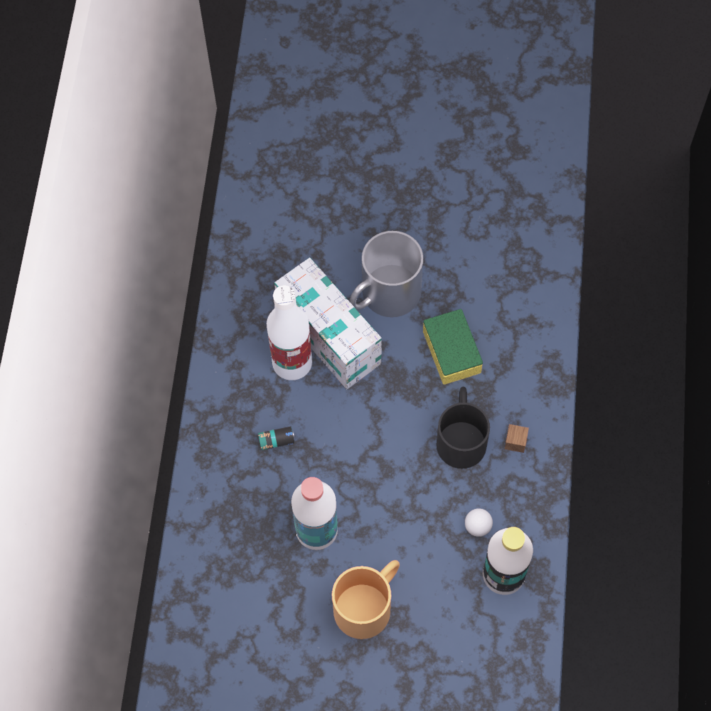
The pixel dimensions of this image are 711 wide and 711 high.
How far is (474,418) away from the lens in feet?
7.693

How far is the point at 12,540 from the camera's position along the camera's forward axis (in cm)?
206.1

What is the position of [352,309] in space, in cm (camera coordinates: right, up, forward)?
(-0.5, 6.7, 234.7)

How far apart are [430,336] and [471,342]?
61 millimetres

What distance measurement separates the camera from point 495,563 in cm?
216.4

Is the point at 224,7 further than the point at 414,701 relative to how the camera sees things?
Yes

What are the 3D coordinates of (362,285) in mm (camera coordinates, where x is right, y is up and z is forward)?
(10, 103, 2364)

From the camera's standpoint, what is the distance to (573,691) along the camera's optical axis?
2.957 meters

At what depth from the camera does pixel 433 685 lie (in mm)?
2222

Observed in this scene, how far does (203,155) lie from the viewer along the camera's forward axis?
3.348 metres

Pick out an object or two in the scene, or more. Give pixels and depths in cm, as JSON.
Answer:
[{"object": "box", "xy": [334, 325], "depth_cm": 233.7}]

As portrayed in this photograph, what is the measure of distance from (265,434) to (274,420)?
0.140 ft

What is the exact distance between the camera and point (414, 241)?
2.376m

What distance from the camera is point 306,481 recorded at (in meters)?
2.148

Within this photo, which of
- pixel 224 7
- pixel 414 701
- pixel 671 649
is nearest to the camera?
pixel 414 701

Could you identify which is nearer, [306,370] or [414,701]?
[414,701]

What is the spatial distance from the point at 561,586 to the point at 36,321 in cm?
82.3

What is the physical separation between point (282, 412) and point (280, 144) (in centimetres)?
46.3
